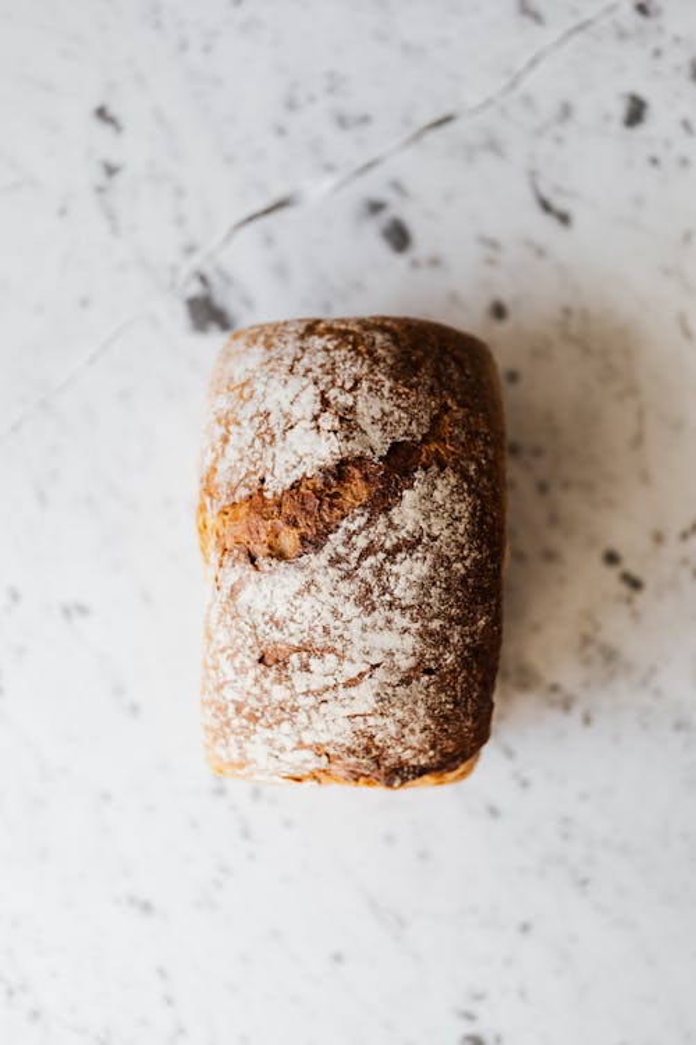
estimated depth of the crusty bread loaf located at column 354, row 551 (inches) ... 22.5
farther target (point column 306, row 353, point column 146, row 691) ... point column 146, row 691
distance from camera to point column 180, row 52 (inches) ... 28.0
the crusty bread loaf located at column 354, row 551–point column 180, row 52 distance (inches) ... 12.0
